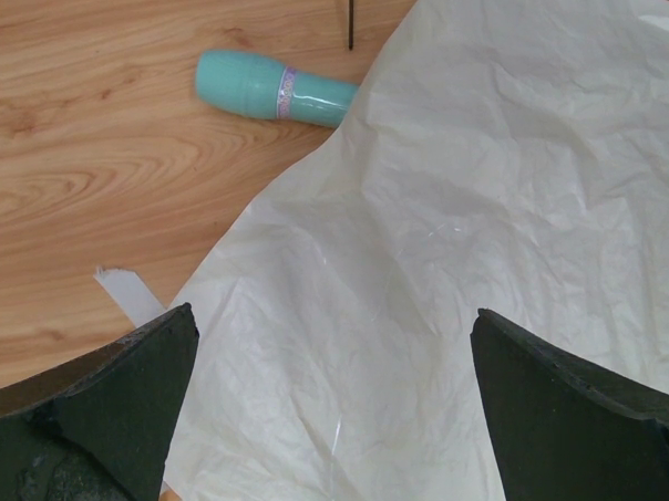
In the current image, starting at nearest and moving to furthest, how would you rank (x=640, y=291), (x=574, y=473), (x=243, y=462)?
(x=574, y=473)
(x=243, y=462)
(x=640, y=291)

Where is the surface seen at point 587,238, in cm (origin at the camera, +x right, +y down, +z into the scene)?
(18.8, -0.9, 35.3)

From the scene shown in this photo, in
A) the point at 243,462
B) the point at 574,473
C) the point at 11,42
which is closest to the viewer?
the point at 574,473

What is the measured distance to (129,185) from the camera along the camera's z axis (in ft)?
1.208

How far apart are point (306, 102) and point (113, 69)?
0.164m

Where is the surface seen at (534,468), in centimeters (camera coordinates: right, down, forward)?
(4.3, 4.7, 10.1)

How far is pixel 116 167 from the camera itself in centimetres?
37.0

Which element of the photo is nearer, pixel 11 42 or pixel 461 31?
pixel 461 31

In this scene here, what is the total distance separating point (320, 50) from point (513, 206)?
19.2cm

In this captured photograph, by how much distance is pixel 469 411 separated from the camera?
1.122ft

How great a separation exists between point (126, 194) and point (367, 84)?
7.81 inches

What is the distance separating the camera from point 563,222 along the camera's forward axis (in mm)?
354

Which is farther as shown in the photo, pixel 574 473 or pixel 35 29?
pixel 35 29

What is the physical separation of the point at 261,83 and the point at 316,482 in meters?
0.280

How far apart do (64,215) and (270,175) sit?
161mm

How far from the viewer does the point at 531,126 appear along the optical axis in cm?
35.3

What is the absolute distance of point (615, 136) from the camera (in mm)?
363

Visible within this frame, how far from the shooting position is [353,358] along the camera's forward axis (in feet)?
1.075

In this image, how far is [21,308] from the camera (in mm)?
358

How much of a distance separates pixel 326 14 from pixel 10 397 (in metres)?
0.374

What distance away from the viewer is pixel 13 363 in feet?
1.157

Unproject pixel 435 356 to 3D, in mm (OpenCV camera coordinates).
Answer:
(73, 77, 342)

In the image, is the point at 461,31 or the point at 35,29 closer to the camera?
the point at 461,31
